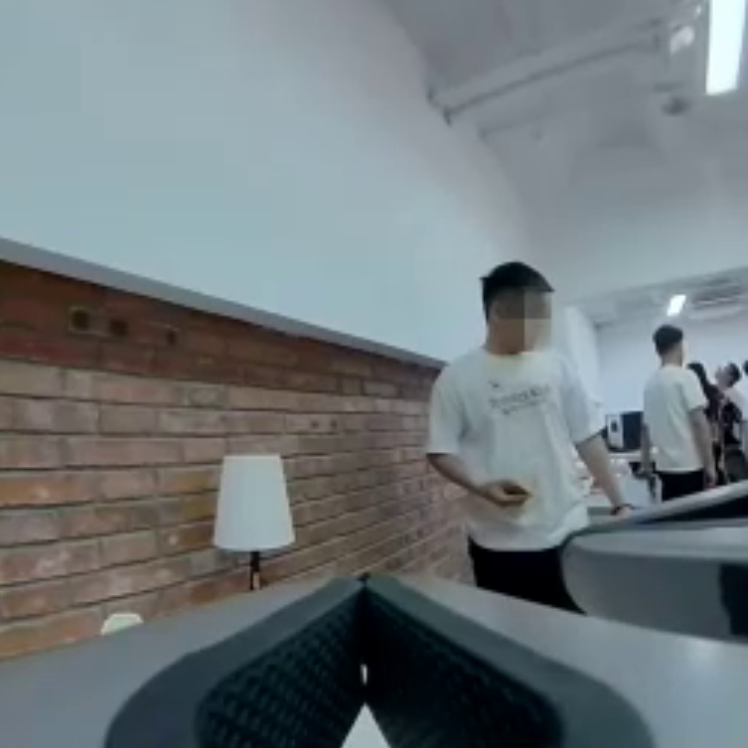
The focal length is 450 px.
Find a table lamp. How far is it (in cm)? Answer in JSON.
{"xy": [254, 505], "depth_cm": 79.6}
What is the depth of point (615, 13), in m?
1.876
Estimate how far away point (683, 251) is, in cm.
307.8
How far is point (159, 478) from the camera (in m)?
0.801
